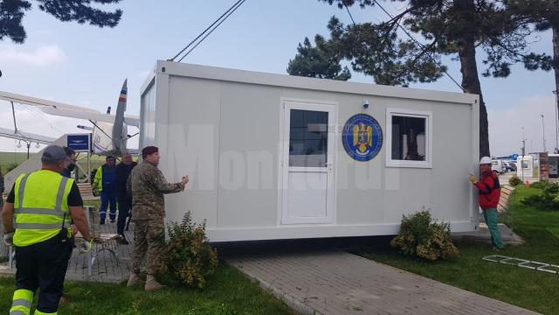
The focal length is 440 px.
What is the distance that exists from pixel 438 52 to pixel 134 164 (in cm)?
1049

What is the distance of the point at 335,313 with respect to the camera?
4.60 meters

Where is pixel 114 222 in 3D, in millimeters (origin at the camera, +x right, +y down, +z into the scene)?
(-4069, 1608, 10945)

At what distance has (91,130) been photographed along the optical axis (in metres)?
27.8

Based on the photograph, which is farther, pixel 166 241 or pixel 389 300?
pixel 166 241

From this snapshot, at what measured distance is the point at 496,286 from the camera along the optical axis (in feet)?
19.0

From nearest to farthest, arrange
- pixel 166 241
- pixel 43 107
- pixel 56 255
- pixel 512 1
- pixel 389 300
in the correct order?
pixel 56 255, pixel 389 300, pixel 166 241, pixel 512 1, pixel 43 107

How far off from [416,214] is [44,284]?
5.75 metres

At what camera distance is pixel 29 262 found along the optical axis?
3625 millimetres

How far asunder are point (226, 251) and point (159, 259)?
2.38 meters

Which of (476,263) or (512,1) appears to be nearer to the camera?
(476,263)

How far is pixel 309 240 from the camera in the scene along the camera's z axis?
29.3 ft

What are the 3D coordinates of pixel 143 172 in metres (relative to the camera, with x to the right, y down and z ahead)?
(-1.64, 0.18, 5.36)

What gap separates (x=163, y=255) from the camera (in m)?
5.46

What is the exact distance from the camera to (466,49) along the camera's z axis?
39.4 feet

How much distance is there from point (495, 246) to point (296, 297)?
5001 millimetres

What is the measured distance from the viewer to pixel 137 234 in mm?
5445

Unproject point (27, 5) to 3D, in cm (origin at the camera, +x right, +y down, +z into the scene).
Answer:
(-727, -437, 1277)

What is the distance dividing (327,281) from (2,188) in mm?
7527

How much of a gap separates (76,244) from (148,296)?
5.43ft

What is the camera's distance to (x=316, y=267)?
21.9 ft

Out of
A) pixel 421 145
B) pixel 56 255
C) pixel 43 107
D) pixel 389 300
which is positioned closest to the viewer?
pixel 56 255

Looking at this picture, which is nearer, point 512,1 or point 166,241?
point 166,241
